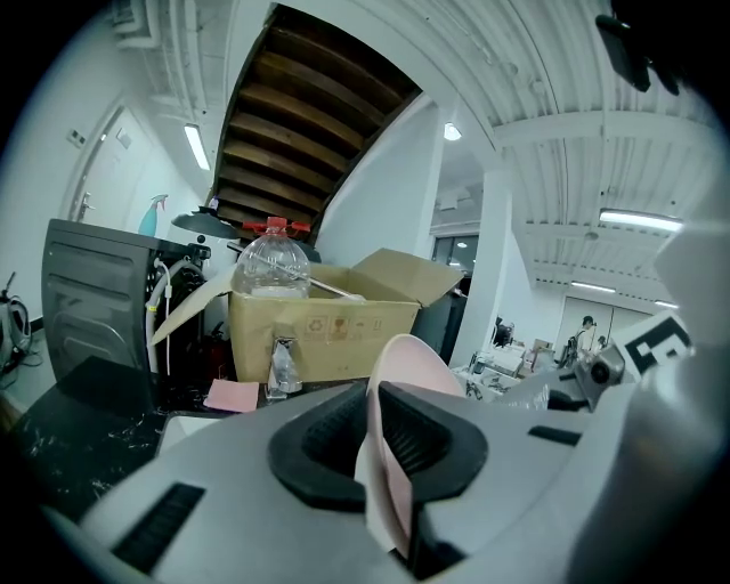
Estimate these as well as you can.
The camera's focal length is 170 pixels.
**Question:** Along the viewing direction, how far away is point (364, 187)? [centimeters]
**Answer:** Depth: 147.8 centimeters.

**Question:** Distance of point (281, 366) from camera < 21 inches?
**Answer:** yes

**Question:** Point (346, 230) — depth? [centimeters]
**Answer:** Depth: 159.1 centimeters.

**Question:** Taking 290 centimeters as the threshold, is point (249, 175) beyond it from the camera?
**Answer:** no

